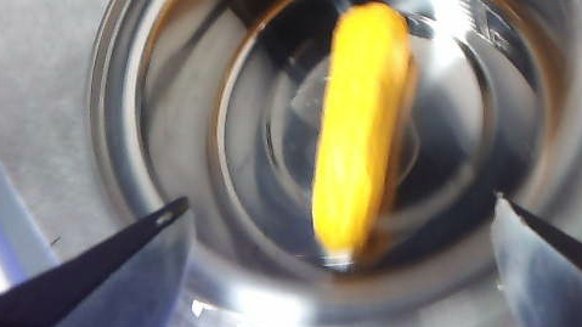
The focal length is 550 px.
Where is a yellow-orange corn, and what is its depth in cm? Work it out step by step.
Location: (363, 125)
Opposite edges: (343, 266), (382, 3)
Apparent size = √((382 - 343)² + (266 - 3)²) = 266 px
Real size ≈ 13.8 cm
Depth = focal length × real size / apparent size = 550 × 13.8 / 266 = 28.5 cm
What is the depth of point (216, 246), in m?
0.230
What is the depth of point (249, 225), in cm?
31.0
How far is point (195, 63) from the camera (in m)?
0.301
